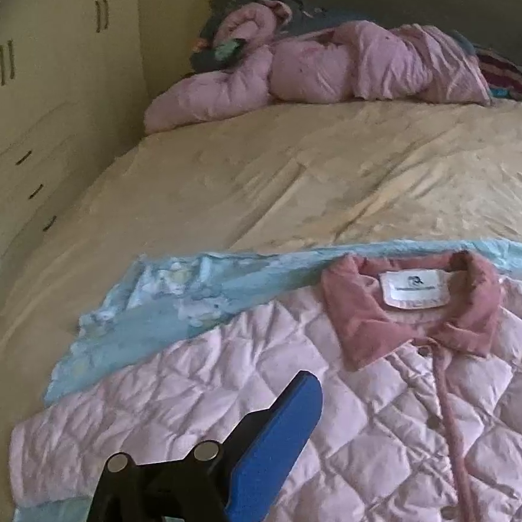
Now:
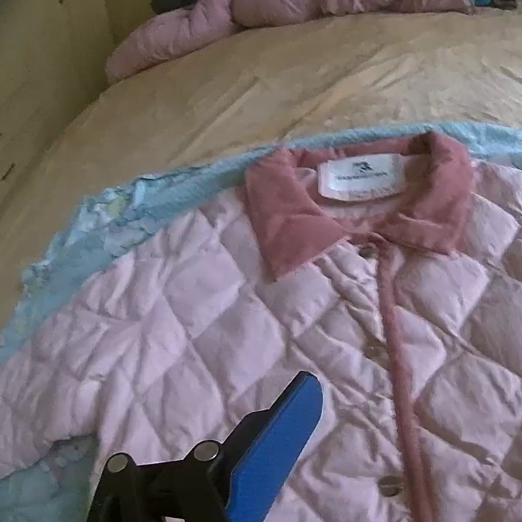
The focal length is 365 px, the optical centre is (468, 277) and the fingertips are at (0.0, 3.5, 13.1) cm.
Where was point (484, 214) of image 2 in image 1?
[509, 325]
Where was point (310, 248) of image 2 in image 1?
[383, 347]
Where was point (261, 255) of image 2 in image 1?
[341, 349]
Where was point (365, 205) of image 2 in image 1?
[419, 312]
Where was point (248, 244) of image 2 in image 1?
[330, 339]
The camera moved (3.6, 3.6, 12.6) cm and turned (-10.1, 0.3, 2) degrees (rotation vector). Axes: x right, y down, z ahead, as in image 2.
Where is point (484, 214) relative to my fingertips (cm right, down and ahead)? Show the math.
Match in image 1: (509, 325)
Lens distortion: small
With the camera's turn undone = (509, 325) rotated by (10.1, -0.3, -2) degrees = (507, 259)
Shift in y = 259 - 214 = 45 px
Pixels from centre = 259 - 277 = -18 px
Depth = (focal length * move down - pixels from centre * move ahead) / shift = (365 * 3.6 - (-18) * 12.6) / 45 = (1314 - (-226.8)) / 45 = 1540.8 / 45 = 34.2 cm
Right of the camera = (x - centre x) * depth / focal length = (484 - 468) * 34.2 / 365 = 1.5 cm
Down from the camera = (y - centre y) * depth / focal length = (214 - 277) * 34.2 / 365 = -5.9 cm
Offset = (right, down, depth) - fingertips = (1.5, -5.9, 34.2) - (0.0, 3.5, 13.1) = (1.5, -9.4, 21.1) cm
Would closing now pinch that exact spot? no
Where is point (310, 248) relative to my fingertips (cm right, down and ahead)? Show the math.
Match in image 1: (383, 347)
Lens distortion: too large to triangulate
Depth ≈ 29.1 cm
Right of the camera ≈ -13.5 cm
Down from the camera ≈ -2.5 cm
Offset = (right, down, depth) - fingertips = (-13.5, -2.5, 29.1) - (0.0, 3.5, 13.1) = (-13.5, -6.0, 16.0) cm
Would closing now pinch that exact spot? no
